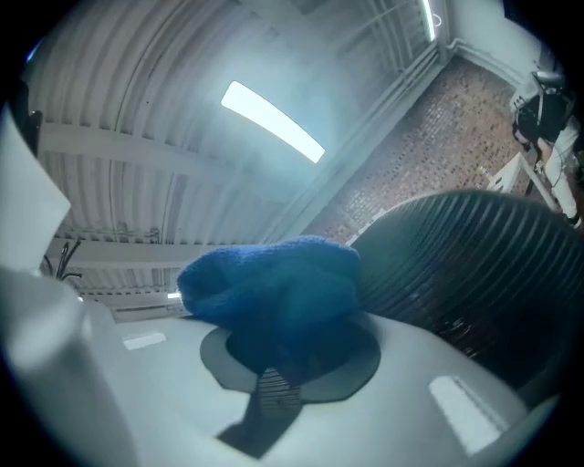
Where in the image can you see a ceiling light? (271, 121)
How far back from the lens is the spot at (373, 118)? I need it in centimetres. Looks like 150 cm.
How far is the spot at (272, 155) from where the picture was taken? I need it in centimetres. About 174 cm from the camera.
